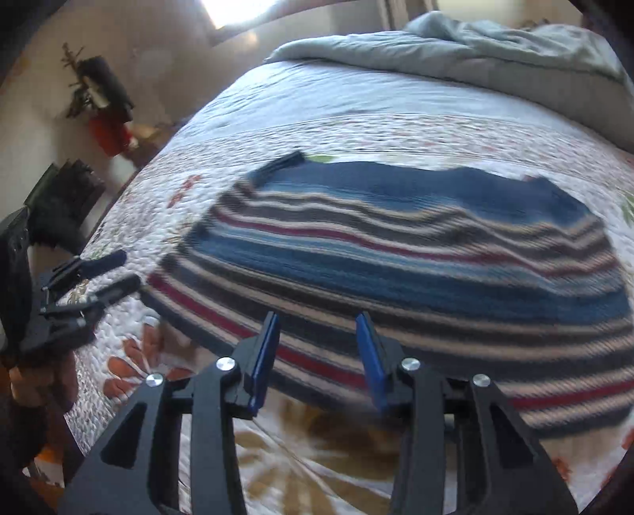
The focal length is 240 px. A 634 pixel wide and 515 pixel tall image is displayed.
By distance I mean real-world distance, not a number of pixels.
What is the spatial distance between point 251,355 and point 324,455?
13.0 centimetres

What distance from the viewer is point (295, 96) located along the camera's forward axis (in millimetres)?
627

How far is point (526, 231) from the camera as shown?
175 millimetres

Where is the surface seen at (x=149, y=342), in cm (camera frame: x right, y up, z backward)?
(-21.8, -10.5, -24.1)

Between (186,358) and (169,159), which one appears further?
(169,159)

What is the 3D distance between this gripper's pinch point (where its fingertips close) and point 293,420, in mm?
97

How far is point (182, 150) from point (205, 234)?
0.58m

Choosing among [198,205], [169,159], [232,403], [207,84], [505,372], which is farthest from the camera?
[207,84]

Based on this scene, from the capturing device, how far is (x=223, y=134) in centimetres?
60.6

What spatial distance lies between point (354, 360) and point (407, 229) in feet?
0.42

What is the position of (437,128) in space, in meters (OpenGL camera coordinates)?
(0.208, 0.234, -0.347)

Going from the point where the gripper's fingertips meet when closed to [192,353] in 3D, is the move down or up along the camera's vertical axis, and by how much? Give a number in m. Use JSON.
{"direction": "down", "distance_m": 0.062}

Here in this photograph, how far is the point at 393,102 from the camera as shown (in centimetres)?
45.7

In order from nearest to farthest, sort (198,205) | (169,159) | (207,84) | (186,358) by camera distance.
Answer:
1. (186,358)
2. (198,205)
3. (169,159)
4. (207,84)

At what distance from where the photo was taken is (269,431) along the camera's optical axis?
0.16 m

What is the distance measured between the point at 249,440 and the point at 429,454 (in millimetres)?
171

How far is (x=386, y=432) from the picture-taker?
13.6 centimetres

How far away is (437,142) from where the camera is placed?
32.2 centimetres

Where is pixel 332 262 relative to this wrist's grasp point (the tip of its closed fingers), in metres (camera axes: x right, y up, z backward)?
(0.010, 0.034, -0.082)

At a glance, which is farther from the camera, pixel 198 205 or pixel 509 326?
pixel 198 205

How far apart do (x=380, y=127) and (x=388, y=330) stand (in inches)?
15.05

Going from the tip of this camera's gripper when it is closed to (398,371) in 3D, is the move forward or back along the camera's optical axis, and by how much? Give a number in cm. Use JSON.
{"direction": "back", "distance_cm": 5.8}

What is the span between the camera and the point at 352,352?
0.16 m

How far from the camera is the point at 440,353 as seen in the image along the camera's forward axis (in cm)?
14.7

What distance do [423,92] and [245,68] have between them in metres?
1.82

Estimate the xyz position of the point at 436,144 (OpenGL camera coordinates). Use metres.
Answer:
(0.184, 0.183, -0.320)

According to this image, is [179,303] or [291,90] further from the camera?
[291,90]
